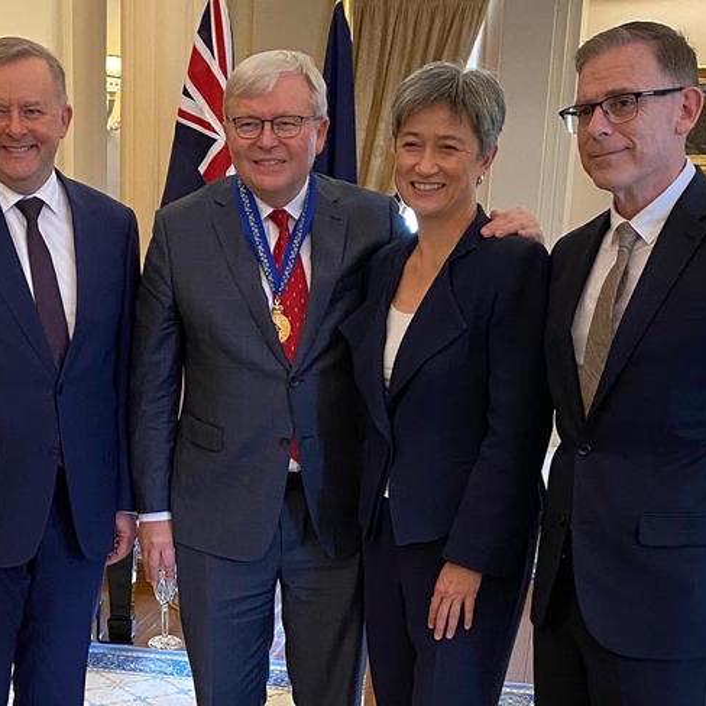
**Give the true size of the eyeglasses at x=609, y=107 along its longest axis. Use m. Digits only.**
0.18

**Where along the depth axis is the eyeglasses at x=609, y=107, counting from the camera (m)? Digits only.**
1.84

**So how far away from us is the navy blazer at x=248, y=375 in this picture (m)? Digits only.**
2.08

